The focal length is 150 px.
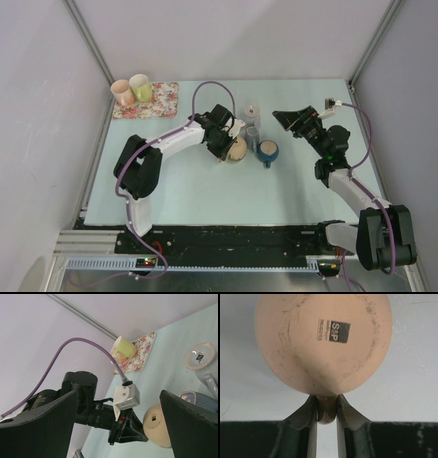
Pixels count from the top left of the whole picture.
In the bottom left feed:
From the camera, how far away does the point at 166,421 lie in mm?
129

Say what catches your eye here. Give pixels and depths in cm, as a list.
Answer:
- beige mug (154, 425): 31.0 cm
- grey mug (217, 367): 26.6 cm

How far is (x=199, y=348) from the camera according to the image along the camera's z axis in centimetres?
29.5

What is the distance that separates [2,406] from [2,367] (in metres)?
0.188

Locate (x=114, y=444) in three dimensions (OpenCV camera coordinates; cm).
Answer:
(2.2, 26.6, 56.5)

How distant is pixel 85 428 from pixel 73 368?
0.361m

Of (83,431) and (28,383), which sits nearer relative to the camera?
(28,383)

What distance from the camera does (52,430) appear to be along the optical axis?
0.096m

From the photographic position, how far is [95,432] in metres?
0.757

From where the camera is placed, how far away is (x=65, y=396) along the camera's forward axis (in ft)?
0.411

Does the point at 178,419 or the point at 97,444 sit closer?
the point at 178,419

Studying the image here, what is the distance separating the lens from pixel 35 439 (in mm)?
77

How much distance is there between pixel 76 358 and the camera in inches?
34.81

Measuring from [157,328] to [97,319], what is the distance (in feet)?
1.216

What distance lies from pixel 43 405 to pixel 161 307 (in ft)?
1.792

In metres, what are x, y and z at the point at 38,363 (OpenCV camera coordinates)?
(-0.376, -0.068, 0.805)

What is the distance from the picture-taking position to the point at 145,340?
0.742m

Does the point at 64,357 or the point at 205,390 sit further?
the point at 64,357
